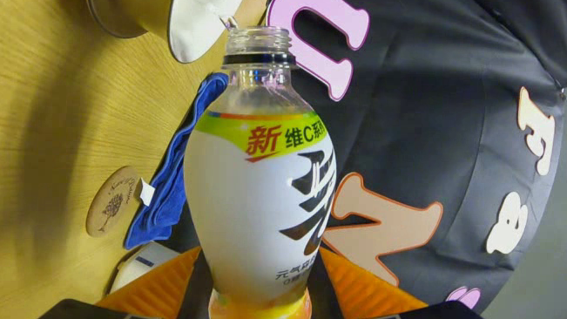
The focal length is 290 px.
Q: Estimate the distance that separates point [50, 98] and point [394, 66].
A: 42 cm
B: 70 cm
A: B
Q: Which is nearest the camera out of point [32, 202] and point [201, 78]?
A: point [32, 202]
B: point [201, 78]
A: A
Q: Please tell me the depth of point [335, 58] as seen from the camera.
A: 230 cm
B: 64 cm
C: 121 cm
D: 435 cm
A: B
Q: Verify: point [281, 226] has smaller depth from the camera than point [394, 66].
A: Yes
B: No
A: A
